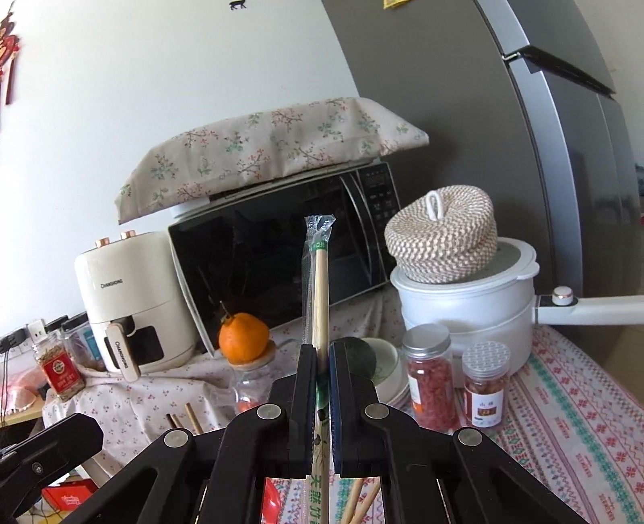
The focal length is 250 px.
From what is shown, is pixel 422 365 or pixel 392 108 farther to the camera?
pixel 392 108

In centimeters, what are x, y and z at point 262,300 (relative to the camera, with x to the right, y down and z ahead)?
(-11.4, 5.7, 54.6)

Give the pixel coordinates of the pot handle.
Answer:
[599, 309]

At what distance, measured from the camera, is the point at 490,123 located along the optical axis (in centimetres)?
49.3

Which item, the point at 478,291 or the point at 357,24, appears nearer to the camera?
the point at 478,291

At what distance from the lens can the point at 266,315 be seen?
1.809 feet

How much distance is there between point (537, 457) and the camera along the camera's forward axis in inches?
9.02

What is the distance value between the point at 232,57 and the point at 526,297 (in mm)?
1062

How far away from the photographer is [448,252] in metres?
0.33

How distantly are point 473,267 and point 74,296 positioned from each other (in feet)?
3.29

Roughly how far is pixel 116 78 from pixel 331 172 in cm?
86.6

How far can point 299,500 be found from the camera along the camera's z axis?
0.29m

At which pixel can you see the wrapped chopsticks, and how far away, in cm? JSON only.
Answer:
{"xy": [317, 290], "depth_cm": 13.6}

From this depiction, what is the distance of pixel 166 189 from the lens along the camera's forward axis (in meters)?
0.42

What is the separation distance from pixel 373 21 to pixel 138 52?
795 millimetres

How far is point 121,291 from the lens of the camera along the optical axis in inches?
19.38

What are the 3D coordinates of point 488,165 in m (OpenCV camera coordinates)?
(0.362, -0.230, 0.549)

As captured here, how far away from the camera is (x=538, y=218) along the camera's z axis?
473mm

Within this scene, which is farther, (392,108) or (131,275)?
(392,108)
